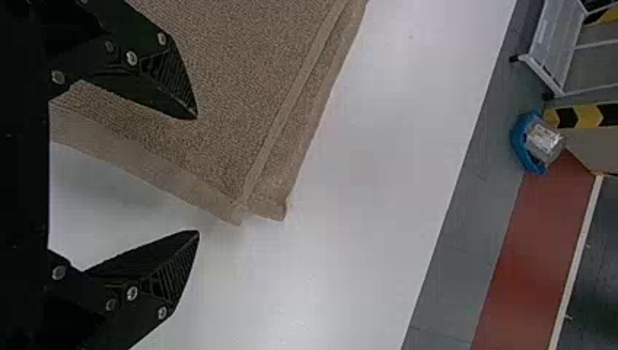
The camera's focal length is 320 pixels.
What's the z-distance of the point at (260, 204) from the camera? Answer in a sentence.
From the viewpoint of this photo, the point at (260, 204) is 233 mm away.
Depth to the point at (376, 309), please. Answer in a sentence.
Measured from the camera, the point at (376, 309) is 300 mm away.
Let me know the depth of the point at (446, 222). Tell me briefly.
The scene depth at the point at (446, 222) is 1544 mm.
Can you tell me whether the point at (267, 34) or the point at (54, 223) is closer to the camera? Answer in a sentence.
Looking at the point at (267, 34) and the point at (54, 223), what sits nearer the lens is the point at (54, 223).
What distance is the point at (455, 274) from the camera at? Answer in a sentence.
The distance from the camera to the point at (455, 274) is 1606 mm.
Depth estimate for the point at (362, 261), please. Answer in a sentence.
The distance between the lens and the point at (362, 261) is 288 mm.
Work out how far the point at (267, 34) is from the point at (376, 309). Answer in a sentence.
The estimated distance from the point at (376, 309) to the point at (267, 34) is 259 mm.
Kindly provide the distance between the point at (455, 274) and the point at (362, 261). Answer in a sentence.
The point at (455, 274) and the point at (362, 261) sit about 1545 mm from each other.
